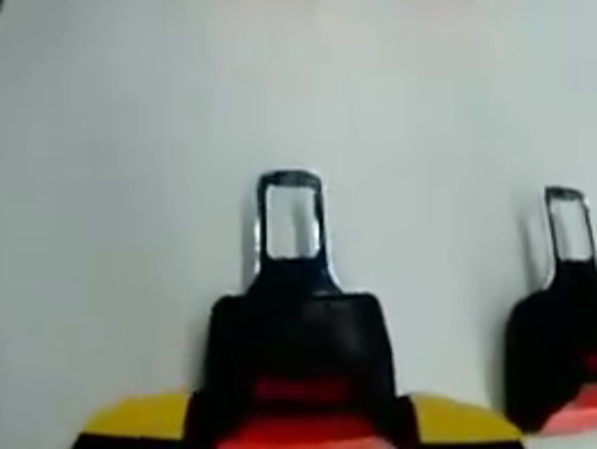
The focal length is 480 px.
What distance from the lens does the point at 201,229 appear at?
0.154m

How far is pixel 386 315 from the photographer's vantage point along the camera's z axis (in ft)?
0.483

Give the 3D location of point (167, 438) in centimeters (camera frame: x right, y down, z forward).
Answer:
(-2.5, 4.3, 8.6)

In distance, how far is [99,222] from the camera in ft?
0.497

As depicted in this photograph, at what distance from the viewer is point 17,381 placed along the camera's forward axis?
0.127m

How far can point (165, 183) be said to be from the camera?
15.9cm

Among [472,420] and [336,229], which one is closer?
[472,420]

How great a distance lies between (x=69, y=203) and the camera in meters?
0.153

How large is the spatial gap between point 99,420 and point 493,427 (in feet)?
0.266

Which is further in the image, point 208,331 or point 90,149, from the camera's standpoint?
point 90,149

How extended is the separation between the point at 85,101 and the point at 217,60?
0.056m

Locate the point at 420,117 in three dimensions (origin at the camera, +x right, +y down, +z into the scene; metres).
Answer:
(0.048, -0.041, 0.180)

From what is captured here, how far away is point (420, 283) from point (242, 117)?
86 mm

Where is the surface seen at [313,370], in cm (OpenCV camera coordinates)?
(0.4, 3.7, 11.9)

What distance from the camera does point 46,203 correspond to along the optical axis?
152 mm

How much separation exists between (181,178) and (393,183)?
74 millimetres

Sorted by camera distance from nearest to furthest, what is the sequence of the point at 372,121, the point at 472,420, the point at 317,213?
the point at 472,420 < the point at 317,213 < the point at 372,121

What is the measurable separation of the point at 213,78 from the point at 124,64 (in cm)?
3.8

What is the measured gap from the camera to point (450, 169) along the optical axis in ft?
0.562

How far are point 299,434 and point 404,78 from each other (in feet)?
0.464

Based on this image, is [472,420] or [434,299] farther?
[434,299]

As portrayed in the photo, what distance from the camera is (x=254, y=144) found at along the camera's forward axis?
0.553 ft

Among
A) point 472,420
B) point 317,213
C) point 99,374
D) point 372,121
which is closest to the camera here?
point 472,420
